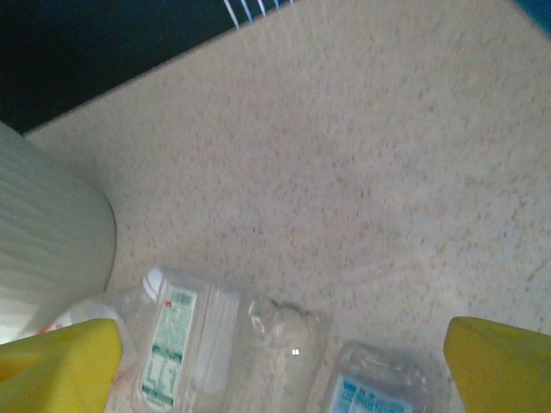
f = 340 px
> If columns are counted from the image's right edge, is the green-label bottle near (176,345)'s column number minus the blue-label bottle near (379,391)'s negative or positive?
positive
> To bring the blue-label bottle near (379,391) within the gripper's grasp, should the gripper travel toward the camera image's left side?
no
